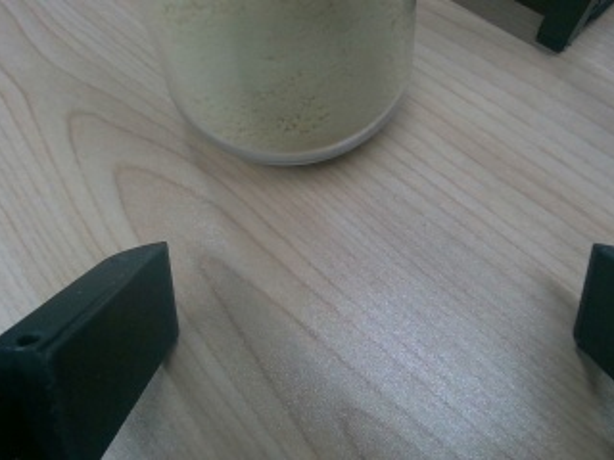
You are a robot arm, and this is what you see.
Question: Checking: how far is the jar @ (286, 77) from my camera right now?
Answer: 9.2 centimeters.

Question: distance from the jar @ (286, 77) to pixel (162, 334)?
Answer: 5.9 centimeters.

Question: If I'm looking through this camera, how far away is pixel (148, 41)?
Answer: 15.0 centimeters.

Question: What distance is pixel (162, 334) from the camera at?
Answer: 8.1 centimeters.

Question: How much distance separates the camera from pixel (284, 240)?
Answer: 11.1 centimeters.

Question: What's the camera depth reading for pixel (309, 278)?
Answer: 10.6 centimeters.

